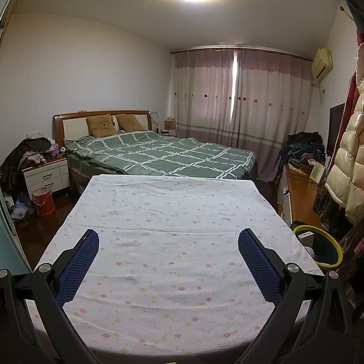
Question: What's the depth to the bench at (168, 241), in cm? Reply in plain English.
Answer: The bench at (168, 241) sits 36.9 cm from the camera.

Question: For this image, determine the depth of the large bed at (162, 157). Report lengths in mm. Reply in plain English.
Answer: The camera is separated from the large bed at (162, 157) by 1724 mm.

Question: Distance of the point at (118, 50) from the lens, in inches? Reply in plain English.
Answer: The point at (118, 50) is at a depth of 86.0 in.

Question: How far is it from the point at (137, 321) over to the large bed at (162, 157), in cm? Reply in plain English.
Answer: The 3D distance between the point at (137, 321) and the large bed at (162, 157) comes to 161.1 cm.

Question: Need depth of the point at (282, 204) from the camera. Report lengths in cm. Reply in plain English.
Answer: The range from the camera to the point at (282, 204) is 165.0 cm.

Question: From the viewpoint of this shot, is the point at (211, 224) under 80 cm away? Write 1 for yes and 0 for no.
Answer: 1

